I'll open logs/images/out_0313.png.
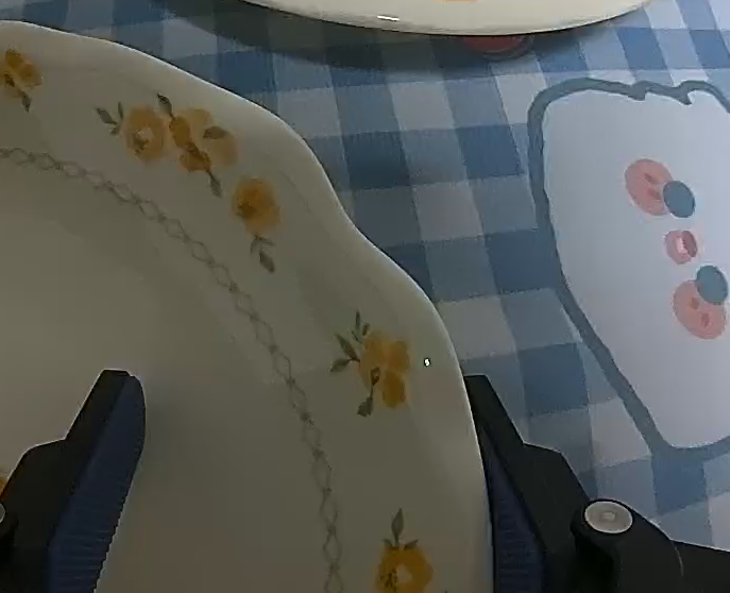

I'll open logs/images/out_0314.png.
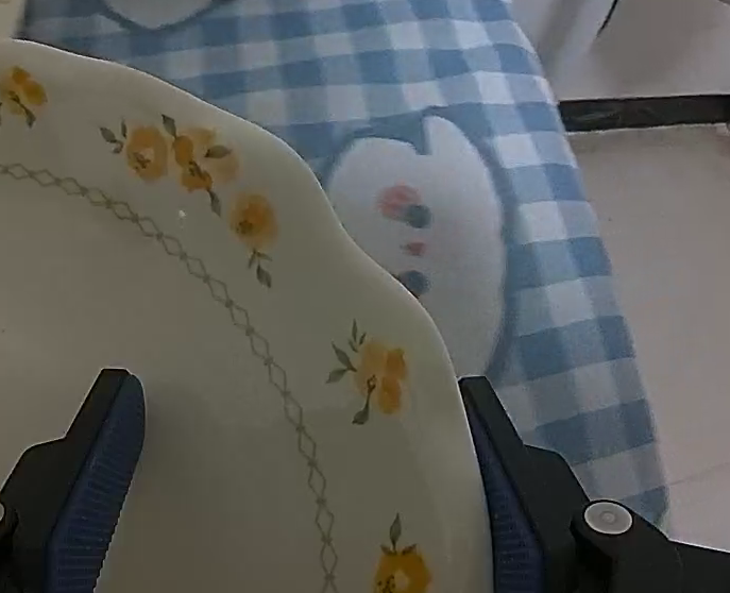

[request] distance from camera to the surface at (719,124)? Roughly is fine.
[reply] Around 120 cm
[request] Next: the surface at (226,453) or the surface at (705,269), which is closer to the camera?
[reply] The surface at (226,453)
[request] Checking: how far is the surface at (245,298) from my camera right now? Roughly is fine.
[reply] Around 12 cm
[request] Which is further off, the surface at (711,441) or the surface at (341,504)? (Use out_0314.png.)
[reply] The surface at (711,441)
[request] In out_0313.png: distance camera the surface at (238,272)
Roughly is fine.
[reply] Around 12 cm
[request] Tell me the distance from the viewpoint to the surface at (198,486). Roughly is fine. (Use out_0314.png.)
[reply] Around 12 cm
